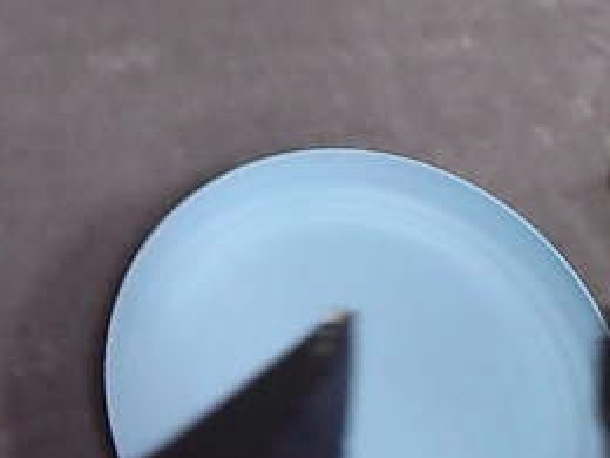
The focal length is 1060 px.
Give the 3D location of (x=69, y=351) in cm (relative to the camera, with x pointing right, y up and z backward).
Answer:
(-8.2, -4.2, -40.2)

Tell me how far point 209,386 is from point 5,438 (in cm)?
6.8

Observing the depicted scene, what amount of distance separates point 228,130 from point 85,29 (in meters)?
0.08

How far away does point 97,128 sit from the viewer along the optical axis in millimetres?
460

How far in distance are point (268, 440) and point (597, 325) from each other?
369 mm

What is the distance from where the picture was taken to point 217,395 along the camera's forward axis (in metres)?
0.40

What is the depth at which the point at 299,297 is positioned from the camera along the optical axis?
0.43 meters

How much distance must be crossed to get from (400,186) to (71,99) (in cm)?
14.2

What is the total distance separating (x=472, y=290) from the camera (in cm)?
45.6

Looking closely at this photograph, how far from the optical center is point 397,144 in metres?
0.50

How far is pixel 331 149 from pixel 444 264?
0.08 meters

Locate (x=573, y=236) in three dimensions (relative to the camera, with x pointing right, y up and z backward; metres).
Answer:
(0.127, -0.004, -0.498)

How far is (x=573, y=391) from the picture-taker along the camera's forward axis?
0.44 meters

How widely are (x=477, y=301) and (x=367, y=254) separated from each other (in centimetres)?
5.1

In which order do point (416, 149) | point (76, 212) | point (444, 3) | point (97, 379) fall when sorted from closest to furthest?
point (97, 379) → point (76, 212) → point (416, 149) → point (444, 3)

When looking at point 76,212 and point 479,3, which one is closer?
point 76,212

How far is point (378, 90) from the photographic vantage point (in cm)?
51.7

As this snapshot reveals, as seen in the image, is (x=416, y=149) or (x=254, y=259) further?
(x=416, y=149)

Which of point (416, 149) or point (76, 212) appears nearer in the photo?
point (76, 212)

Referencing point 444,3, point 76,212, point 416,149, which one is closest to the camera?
point 76,212

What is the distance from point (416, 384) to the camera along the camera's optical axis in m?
0.43

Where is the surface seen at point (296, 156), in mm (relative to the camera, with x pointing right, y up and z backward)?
(-4, 30, -450)

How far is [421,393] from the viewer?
42.4 centimetres
